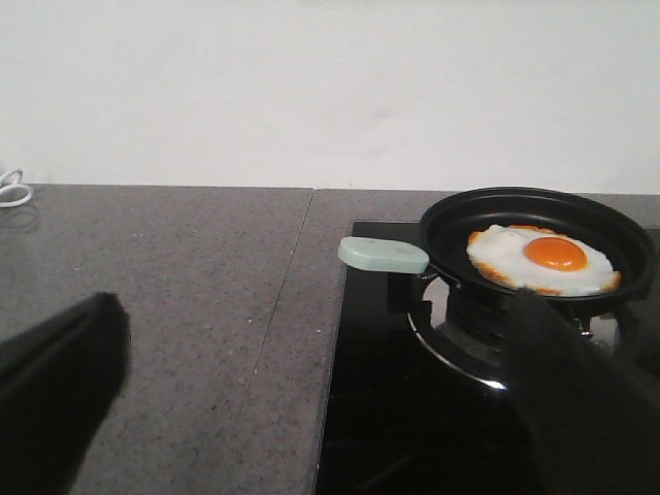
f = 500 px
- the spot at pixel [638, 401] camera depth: 6.8 centimeters.
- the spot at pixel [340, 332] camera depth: 42.5 centimeters.
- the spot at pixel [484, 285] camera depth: 33.3 centimeters.
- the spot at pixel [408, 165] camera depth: 67.2 centimeters.
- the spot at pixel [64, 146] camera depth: 71.1 centimeters.
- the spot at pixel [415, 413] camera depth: 34.7 centimeters.
